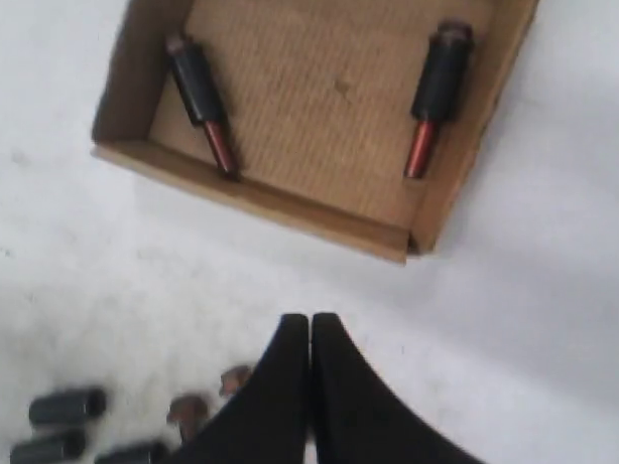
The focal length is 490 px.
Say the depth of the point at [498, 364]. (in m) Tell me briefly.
The point at [498, 364] sits 0.239 metres from the camera.
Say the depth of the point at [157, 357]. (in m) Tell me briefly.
The point at [157, 357] sits 0.268 metres from the camera.
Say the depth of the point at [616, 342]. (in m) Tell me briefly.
The point at [616, 342] sits 0.230 metres from the camera.
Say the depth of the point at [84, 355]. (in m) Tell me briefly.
The point at [84, 355] sits 0.275 metres from the camera.
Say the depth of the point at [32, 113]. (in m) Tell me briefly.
The point at [32, 113] sits 0.272 metres from the camera.
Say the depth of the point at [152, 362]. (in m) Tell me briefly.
The point at [152, 362] sits 0.269 metres from the camera.
